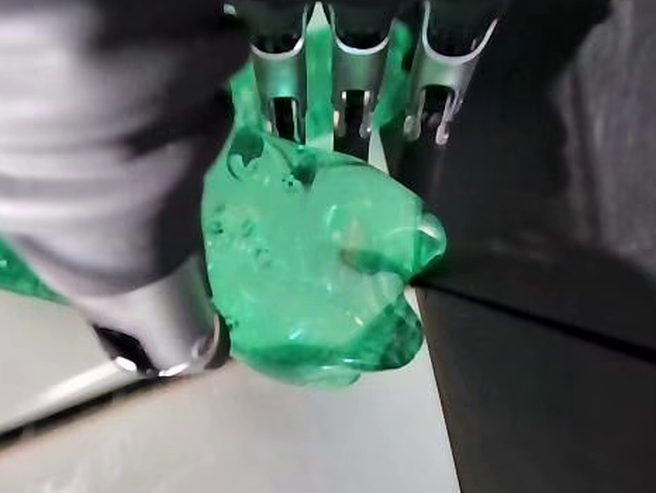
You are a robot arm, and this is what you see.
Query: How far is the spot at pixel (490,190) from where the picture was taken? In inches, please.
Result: It's about 6.7 in away.
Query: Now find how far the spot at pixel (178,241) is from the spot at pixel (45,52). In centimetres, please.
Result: Around 3.3 cm, point to point.
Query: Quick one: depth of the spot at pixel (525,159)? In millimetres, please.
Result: It's 153 mm away.
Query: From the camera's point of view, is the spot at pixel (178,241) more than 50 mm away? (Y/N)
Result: Y
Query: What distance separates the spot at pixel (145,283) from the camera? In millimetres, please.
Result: Approximately 71 mm.
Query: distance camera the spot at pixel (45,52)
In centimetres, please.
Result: That's 4.1 cm.
